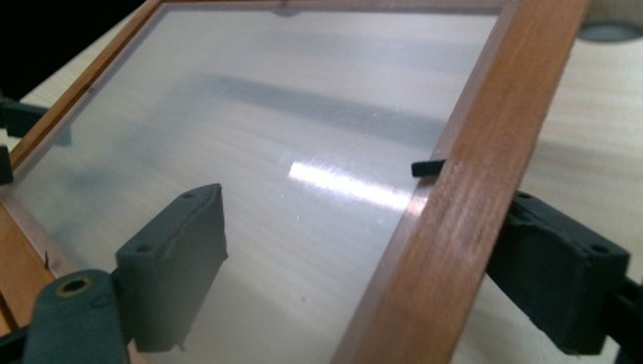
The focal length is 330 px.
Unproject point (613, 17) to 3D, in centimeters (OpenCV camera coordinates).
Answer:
(16.8, -9.4, 18.9)

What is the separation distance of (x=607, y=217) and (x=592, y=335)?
0.09 m

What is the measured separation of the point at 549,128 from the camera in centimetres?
16.0

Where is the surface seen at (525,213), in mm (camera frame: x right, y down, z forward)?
(47, 7, 75)

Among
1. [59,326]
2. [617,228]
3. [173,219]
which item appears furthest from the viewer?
[617,228]

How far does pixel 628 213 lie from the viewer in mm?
127

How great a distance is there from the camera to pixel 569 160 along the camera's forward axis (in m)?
0.15

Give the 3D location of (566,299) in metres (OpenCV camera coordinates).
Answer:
(0.048, 0.023, 0.064)

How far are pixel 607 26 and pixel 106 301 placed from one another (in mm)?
262

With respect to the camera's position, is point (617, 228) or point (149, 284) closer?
point (149, 284)

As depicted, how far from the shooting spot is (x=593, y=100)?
161 millimetres

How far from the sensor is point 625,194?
0.13m

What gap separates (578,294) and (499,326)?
0.221 ft

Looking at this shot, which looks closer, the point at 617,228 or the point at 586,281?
the point at 586,281

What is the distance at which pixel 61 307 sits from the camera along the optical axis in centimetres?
5.4

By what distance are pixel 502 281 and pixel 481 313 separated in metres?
0.05

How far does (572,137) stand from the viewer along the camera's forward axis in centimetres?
15.3

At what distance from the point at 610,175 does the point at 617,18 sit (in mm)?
113

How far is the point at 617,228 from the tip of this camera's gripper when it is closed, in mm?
106

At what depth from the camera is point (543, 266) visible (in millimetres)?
69

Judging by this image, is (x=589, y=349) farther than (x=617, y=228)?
No

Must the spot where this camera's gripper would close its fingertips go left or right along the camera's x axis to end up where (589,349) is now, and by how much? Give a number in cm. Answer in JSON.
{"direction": "right", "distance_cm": 4.3}

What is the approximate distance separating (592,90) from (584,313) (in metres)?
0.15

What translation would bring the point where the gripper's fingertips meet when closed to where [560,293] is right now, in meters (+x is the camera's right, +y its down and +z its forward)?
(0.039, 0.016, -0.047)

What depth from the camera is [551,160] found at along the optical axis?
0.15 metres

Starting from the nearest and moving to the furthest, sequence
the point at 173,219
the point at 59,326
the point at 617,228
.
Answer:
the point at 59,326 < the point at 173,219 < the point at 617,228
